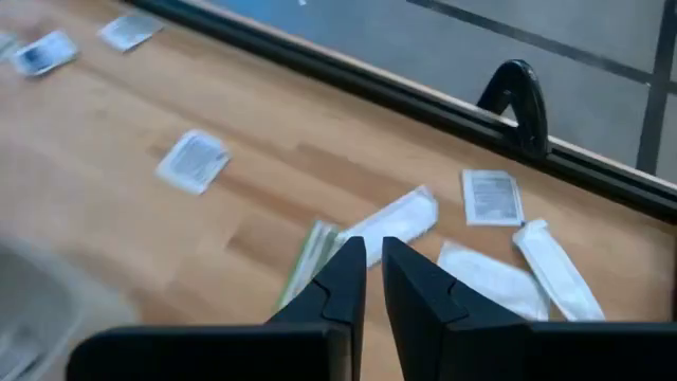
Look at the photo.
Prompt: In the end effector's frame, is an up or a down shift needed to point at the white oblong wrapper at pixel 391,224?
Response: Move the gripper down.

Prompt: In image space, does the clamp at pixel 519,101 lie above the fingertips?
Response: Yes.

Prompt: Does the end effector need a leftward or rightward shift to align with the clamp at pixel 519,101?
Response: From what I can see, right.

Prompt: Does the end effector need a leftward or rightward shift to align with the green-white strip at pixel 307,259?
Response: From what I can see, left.

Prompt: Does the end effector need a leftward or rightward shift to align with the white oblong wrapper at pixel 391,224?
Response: From what I can see, right.

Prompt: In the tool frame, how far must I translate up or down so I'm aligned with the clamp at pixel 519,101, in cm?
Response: You'd move 2.5 centimeters up.

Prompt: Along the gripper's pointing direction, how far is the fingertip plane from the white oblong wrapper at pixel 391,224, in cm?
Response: 16.2 centimeters ahead.

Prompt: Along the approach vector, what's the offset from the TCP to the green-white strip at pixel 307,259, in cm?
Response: It's 14.0 centimeters.

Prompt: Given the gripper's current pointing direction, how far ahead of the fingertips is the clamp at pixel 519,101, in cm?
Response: That'd be 21.5 centimeters.

